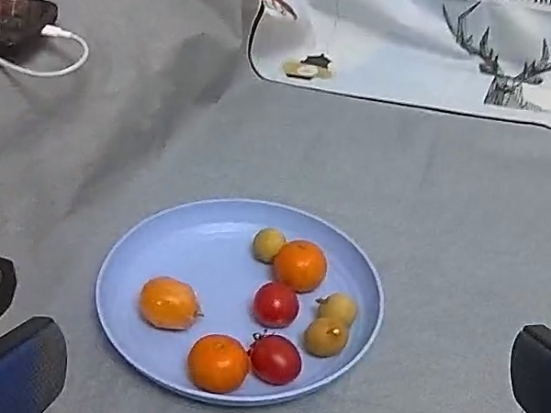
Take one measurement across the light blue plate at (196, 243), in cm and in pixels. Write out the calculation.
Physical span ~ 19.8 cm
Edges: (95, 302), (382, 302)
Span in the image = 382 - 95 = 287 px
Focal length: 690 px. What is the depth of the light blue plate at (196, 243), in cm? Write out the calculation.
Distance = focal length * physical span / span in the image = 690 * 19.8 / 287 = 47.6 cm
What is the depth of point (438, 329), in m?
0.480
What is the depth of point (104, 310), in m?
0.444
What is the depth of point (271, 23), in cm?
76.2
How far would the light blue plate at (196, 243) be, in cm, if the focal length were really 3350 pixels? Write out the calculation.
Distance = focal length * physical span / span in the image = 3350 * 19.8 / 287 = 231.1 cm
